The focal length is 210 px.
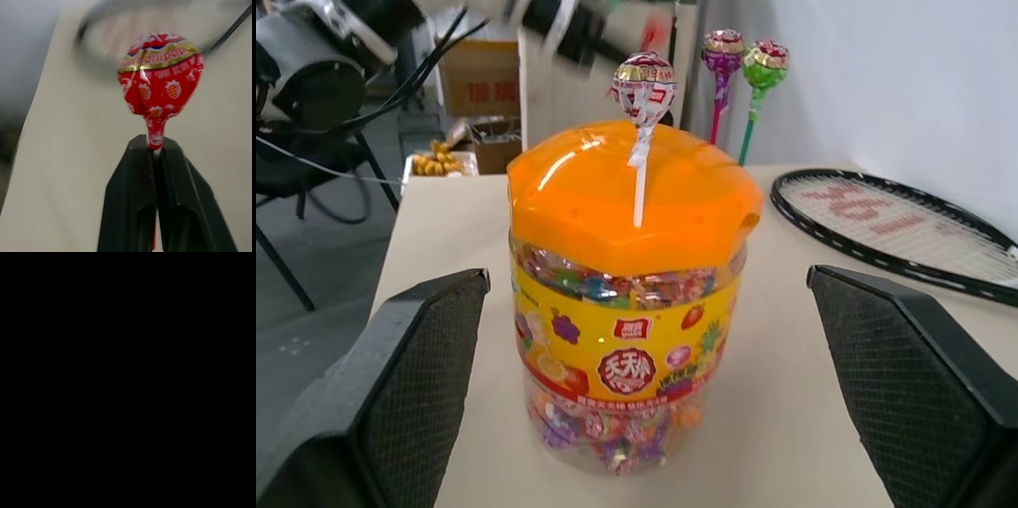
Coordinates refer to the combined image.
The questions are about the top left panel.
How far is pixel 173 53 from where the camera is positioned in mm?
74

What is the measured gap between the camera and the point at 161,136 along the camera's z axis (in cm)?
7.7

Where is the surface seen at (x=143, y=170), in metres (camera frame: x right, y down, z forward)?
(0.006, 0.014, 0.068)

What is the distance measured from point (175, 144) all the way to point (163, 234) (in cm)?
3.2

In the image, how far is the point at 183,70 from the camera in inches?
2.81

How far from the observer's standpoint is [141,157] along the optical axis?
0.074 metres

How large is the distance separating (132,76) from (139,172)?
0.033 meters

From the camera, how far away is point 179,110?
73 mm

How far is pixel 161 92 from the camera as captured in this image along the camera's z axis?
7.1 centimetres

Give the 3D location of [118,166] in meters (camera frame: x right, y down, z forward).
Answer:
(-0.002, 0.014, 0.073)

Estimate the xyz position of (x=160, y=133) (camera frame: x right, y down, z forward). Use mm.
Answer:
(13, 3, 77)

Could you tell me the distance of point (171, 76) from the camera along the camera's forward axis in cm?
7.1

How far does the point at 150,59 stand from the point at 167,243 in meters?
0.062

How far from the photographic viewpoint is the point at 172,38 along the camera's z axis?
0.254ft

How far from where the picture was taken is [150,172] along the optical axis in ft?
0.221
